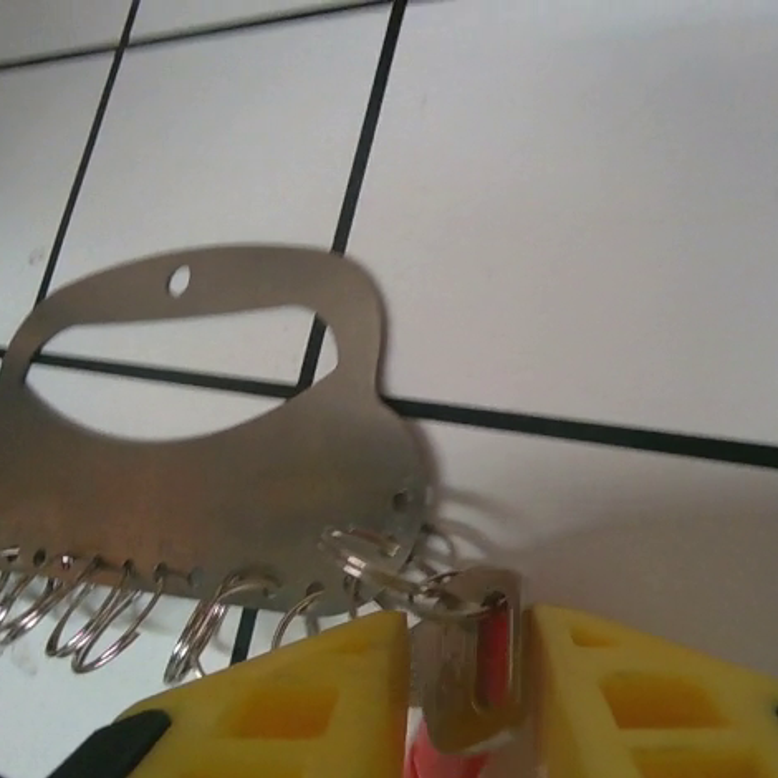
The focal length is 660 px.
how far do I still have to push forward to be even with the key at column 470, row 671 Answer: 5 mm
